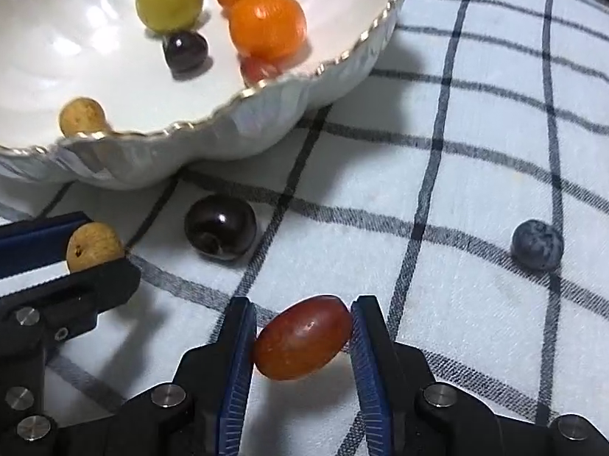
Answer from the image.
From the camera's view, relative to the dark round fruit at (x=219, y=223), the bowl at (x=60, y=40) is on the left.
Pushing the dark round fruit at (x=219, y=223) to the bowl at (x=60, y=40) moves it, in depth from the camera, farther
Sliding the bowl at (x=60, y=40) over to the dark round fruit at (x=219, y=223) would move it in the image in this vertical direction: down.
